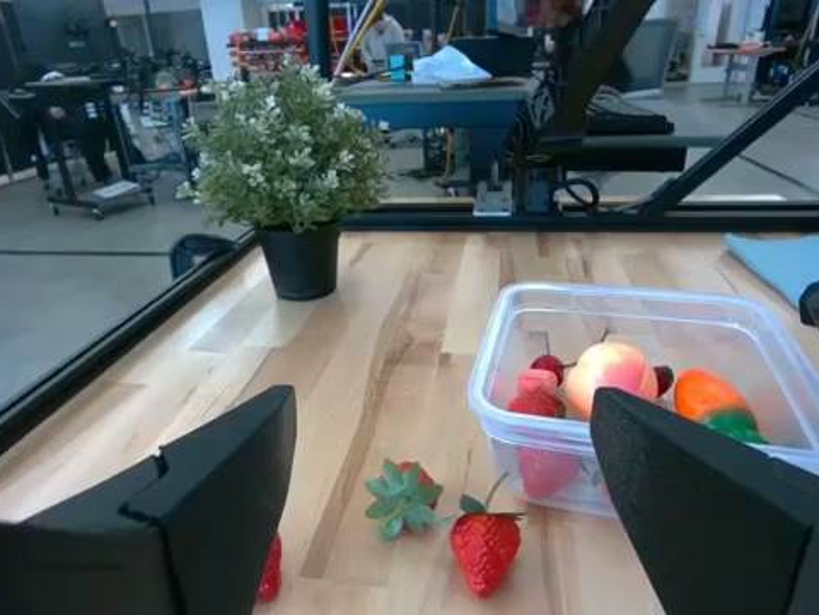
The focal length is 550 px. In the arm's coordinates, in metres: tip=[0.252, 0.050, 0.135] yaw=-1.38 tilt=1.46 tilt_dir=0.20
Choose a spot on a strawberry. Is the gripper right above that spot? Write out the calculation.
Strawberry: at (483, 537)
Where the gripper would land: below the image
Gap right in the image ≈ 0.021 m
Gap up in the image ≈ 0.093 m
Image right, in the arm's axes = (cos(yaw), sin(yaw)) = (cos(-1.38), sin(-1.38)) = (0.190, -0.982)
Image up, in the arm's axes = (-sin(yaw), cos(yaw)) = (0.982, 0.190)
Move = gap right × image right + gap up × image up = 0.021 × (0.190, -0.982) + 0.093 × (0.982, 0.190) = (0.095, -0.003) m
New position = tip + move = (0.252, 0.050) + (0.095, -0.003) = (0.347, 0.047) m
Distance to move = √(0.095² + (-0.003)²) = 0.095 m
Lined up (within 0.02 m)? 0.095 ≥ 0.02, so no
